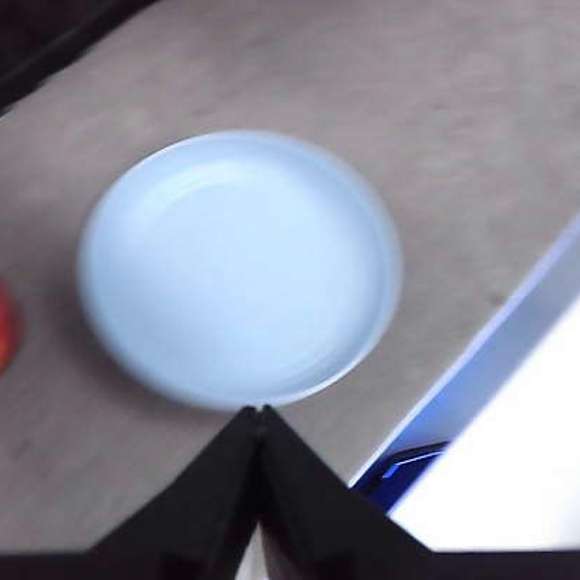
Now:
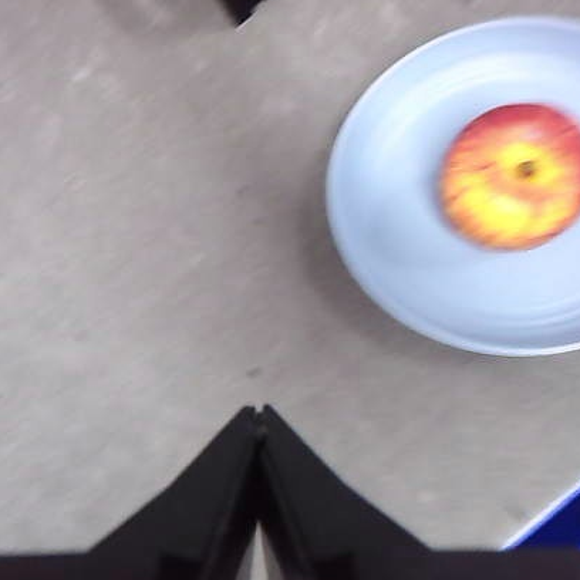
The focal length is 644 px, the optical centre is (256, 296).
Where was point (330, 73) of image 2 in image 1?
[83, 169]
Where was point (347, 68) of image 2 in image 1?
[99, 166]
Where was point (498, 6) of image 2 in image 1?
[224, 120]
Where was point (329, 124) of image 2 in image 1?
[85, 214]
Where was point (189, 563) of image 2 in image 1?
on the gripper
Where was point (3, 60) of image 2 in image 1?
out of view
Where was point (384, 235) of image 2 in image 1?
[142, 311]
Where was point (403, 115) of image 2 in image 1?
[151, 207]
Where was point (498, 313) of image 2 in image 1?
[244, 373]
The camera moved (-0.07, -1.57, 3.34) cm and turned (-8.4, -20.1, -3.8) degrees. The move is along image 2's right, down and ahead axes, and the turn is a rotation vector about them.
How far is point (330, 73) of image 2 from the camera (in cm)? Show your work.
Match in image 1: (83, 169)
Lens distortion: small
Without the rotation = (83, 169) rotated by (8.4, 20.1, 3.8) degrees = (323, 68)
Disparity in x = 323 − 330 = -7 px, too small to triangulate
Depth ≈ 43.6 cm
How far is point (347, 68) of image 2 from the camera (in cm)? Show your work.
Match in image 1: (99, 166)
Lens distortion: small
Without the rotation = (99, 166) rotated by (8.4, 20.1, 3.8) degrees = (339, 64)
Disparity in x = 339 − 347 = -8 px, too small to triangulate
Depth ≈ 43.3 cm
